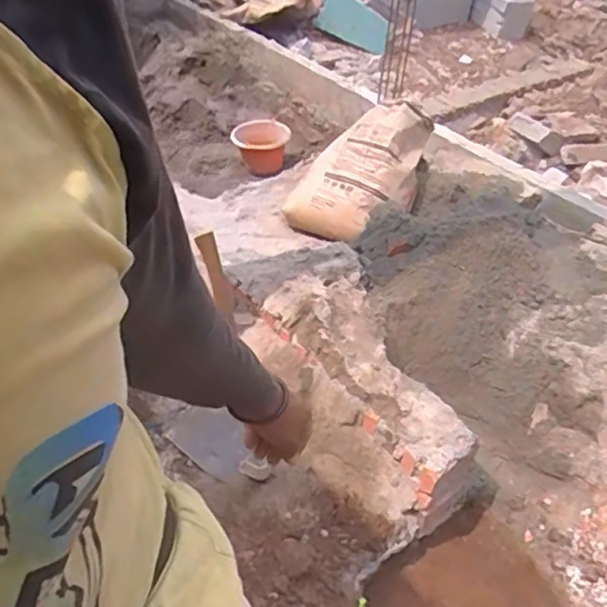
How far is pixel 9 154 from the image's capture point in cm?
17.5

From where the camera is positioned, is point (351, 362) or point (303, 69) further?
point (303, 69)

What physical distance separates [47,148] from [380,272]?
1.60m

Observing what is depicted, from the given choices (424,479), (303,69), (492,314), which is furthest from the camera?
(303,69)

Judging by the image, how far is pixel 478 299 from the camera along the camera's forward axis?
1.65 metres

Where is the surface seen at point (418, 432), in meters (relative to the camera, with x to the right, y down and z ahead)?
(0.263, 0.294, 1.339)

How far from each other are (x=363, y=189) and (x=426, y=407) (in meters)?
0.75

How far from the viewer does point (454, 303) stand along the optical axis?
5.469 feet

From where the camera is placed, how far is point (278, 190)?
215.5 cm

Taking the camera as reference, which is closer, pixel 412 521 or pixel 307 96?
pixel 412 521

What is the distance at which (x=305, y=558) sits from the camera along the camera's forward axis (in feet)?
4.17

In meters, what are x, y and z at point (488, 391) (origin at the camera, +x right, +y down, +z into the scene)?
(0.513, 0.244, 1.625)

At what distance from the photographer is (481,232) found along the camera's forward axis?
169.0cm

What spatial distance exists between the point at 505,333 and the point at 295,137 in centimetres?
145.7

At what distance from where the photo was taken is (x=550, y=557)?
1413 mm

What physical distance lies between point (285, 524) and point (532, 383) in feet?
2.45

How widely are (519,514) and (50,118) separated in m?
1.57

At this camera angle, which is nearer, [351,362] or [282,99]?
[351,362]

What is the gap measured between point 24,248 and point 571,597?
1540 mm

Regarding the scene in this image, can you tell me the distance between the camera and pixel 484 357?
1619mm

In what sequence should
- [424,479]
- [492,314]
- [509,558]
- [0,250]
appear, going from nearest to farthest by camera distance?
[0,250] < [424,479] < [509,558] < [492,314]

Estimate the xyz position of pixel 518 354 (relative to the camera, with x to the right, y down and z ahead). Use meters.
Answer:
(0.592, 0.140, 1.611)

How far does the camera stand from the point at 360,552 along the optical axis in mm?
1339
